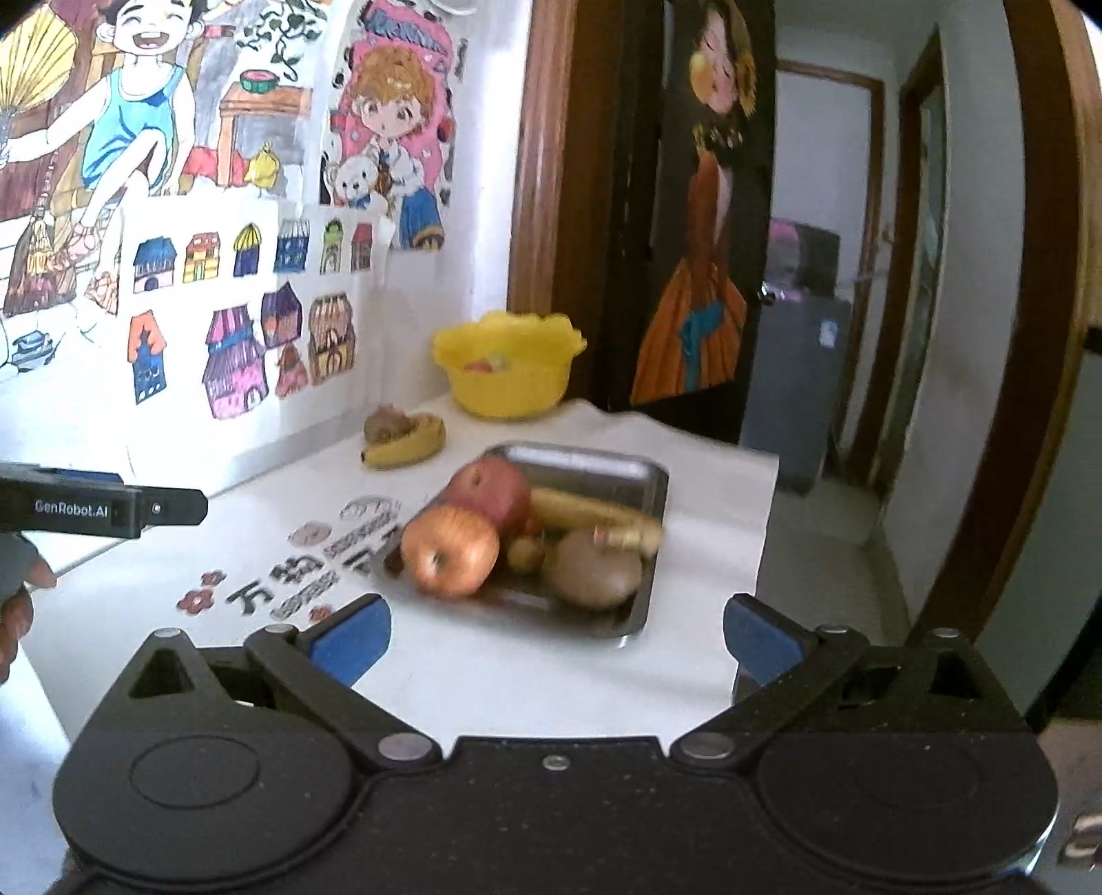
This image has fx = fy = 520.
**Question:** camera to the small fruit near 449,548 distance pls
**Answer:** 327 mm

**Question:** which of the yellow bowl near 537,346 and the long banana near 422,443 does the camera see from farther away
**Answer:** the yellow bowl

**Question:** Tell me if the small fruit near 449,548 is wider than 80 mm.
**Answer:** no

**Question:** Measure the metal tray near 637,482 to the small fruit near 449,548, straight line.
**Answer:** 277 mm

